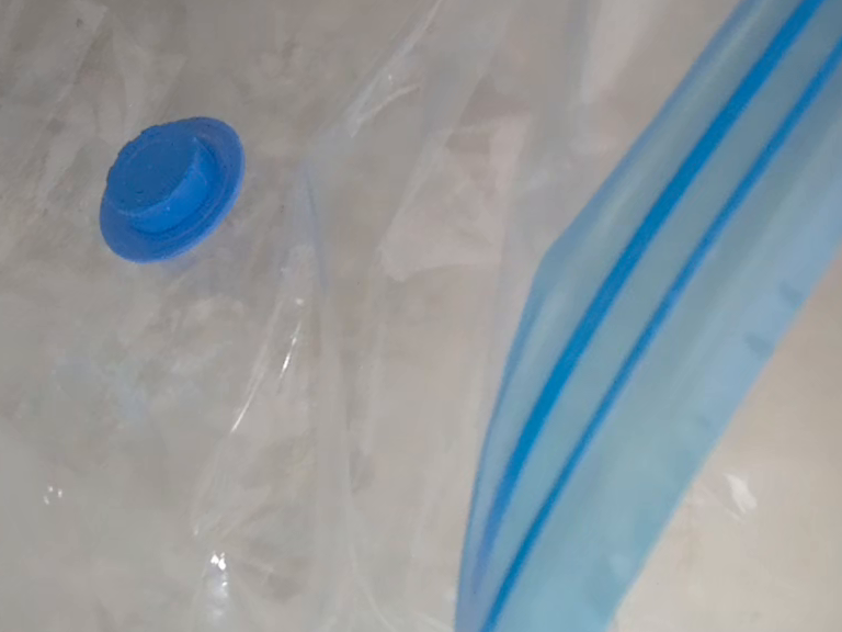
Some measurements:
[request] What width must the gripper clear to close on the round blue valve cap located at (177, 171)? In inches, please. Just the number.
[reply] 1.8
